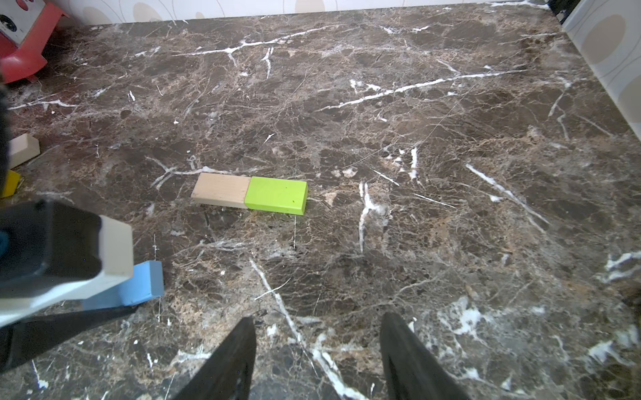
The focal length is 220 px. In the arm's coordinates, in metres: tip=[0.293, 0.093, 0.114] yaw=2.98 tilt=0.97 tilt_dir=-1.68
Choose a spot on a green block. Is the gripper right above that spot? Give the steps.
Green block: at (276, 194)
Where the gripper would land: (329, 328)
Offset right in the picture: about -0.052 m
Offset up in the picture: about 0.110 m
Picture right, in the arm's axes = (cos(yaw), sin(yaw)) = (cos(2.98), sin(2.98)) = (-0.987, 0.161)
Picture up, in the arm's axes = (-sin(yaw), cos(yaw)) = (-0.161, -0.987)
Move = offset right * picture right + offset up * picture up = -0.052 * (-0.987, 0.161) + 0.110 * (-0.161, -0.987) = (0.034, -0.117) m
New position = tip + move = (0.293, 0.093) + (0.034, -0.117) = (0.327, -0.024) m
Length of the move = sqrt(0.034^2 + (-0.117)^2) = 0.122 m
Lined up (within 0.02 m)? 0.122 >= 0.02, so no
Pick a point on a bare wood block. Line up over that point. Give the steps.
Bare wood block: at (221, 190)
Where the gripper would land: (329, 328)
Offset right in the picture: about -0.111 m
Offset up in the picture: about 0.117 m
Picture right, in the arm's axes = (cos(yaw), sin(yaw)) = (cos(2.98), sin(2.98)) = (-0.987, 0.161)
Picture up, in the arm's axes = (-sin(yaw), cos(yaw)) = (-0.161, -0.987)
Move = offset right * picture right + offset up * picture up = -0.111 * (-0.987, 0.161) + 0.117 * (-0.161, -0.987) = (0.091, -0.133) m
New position = tip + move = (0.293, 0.093) + (0.091, -0.133) = (0.384, -0.040) m
Length of the move = sqrt(0.091^2 + (-0.133)^2) = 0.161 m
Already lined up (within 0.02 m)? 0.161 >= 0.02, so no
